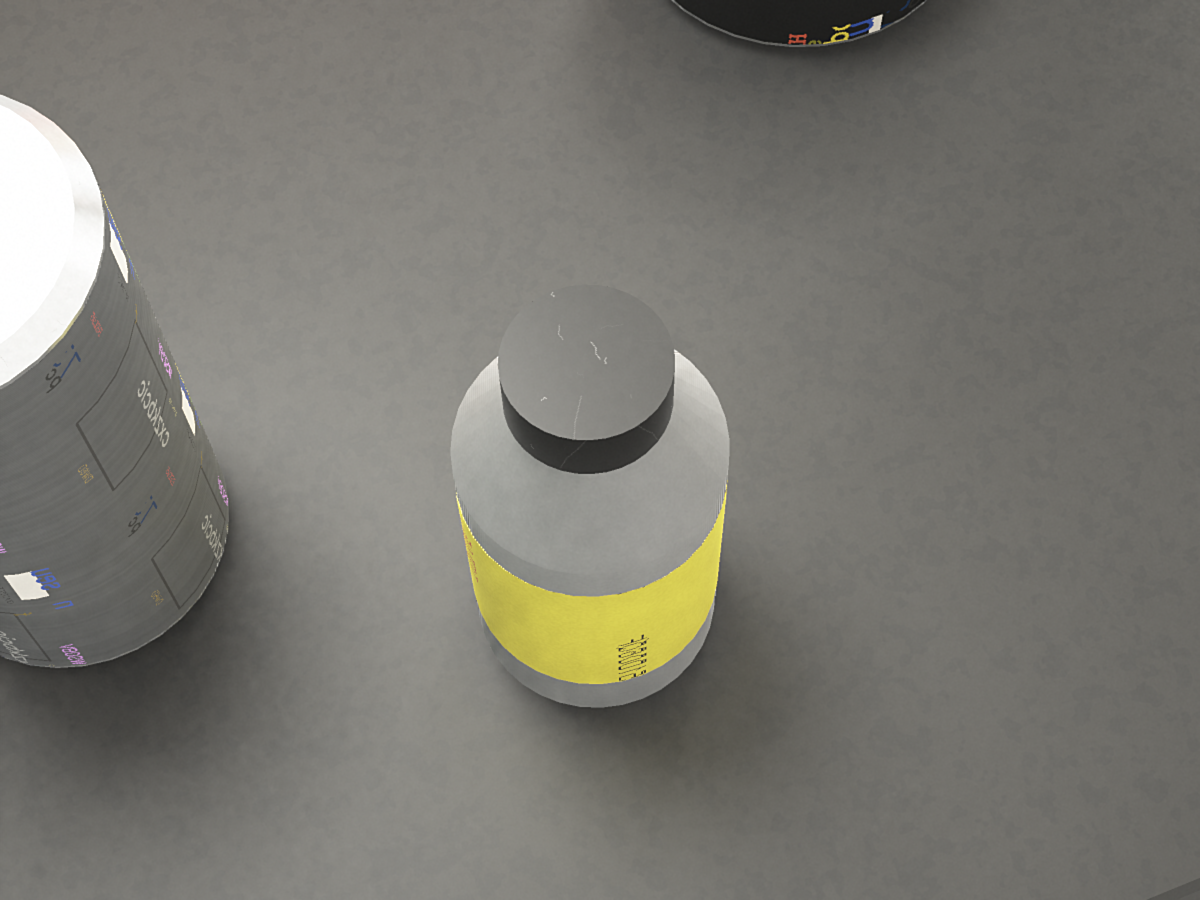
1. In this image, which is closer: pixel column 1140, row 149 or the bottle near column 592, row 498?
The bottle near column 592, row 498.
2. What is the distance between the camera and pixel column 718, row 581, in cm?
Approx. 42.5 cm.
3. please estimate depth for pixel column 839, row 29
In cm, please.
Approx. 47.9 cm.
4. Which is nearest the camera out of pixel column 99, row 859 and pixel column 646, row 475?
Pixel column 646, row 475.
5. What distance separates pixel column 77, row 584 from the camera, in cm?
Approx. 38.0 cm.
